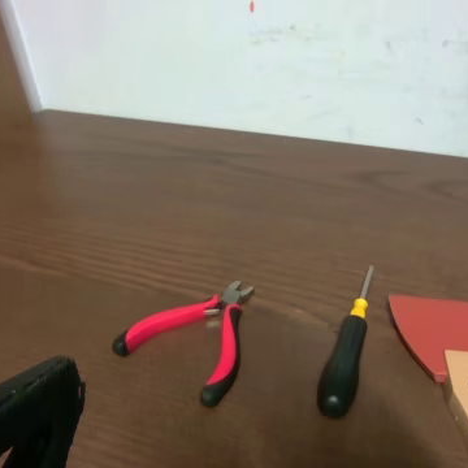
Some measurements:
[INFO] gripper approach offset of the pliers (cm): 18.0
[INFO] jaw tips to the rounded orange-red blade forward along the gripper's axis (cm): 17.5
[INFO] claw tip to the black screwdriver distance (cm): 17.9
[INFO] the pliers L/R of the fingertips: left
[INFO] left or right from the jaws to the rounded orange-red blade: right
